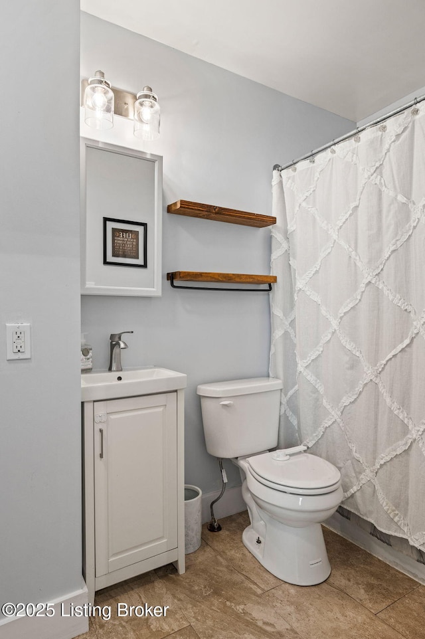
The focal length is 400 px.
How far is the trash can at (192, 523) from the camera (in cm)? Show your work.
Opposite edges: (193, 485), (193, 552)
Physical size ≈ 32.4 cm
Apparent size = 552 - 485 = 67 px
Depth = focal length × physical size / apparent size = 400 × 32.4 / 67 = 193.4 cm
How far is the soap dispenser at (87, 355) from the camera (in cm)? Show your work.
Opposite edges: (85, 334), (85, 371)
Physical size ≈ 16.8 cm
Apparent size = 371 - 334 = 37 px
Depth = focal length × physical size / apparent size = 400 × 16.8 / 37 = 181.6 cm
